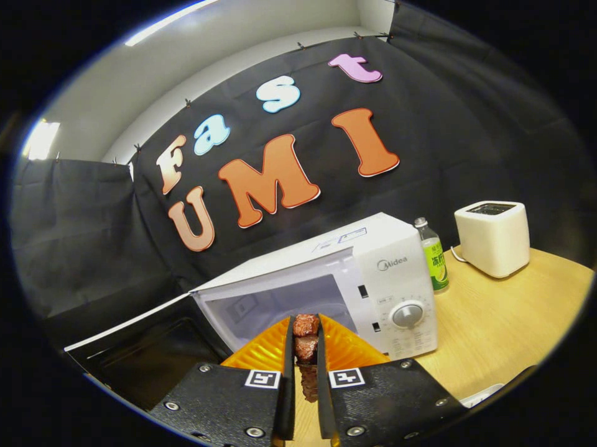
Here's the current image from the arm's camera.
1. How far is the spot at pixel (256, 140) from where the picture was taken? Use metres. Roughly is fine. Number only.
0.71
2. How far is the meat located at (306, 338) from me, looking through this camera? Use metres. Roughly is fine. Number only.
0.10
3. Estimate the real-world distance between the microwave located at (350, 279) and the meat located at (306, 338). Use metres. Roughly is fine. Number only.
0.15
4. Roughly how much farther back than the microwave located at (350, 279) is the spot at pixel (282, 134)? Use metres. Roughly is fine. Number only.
0.44
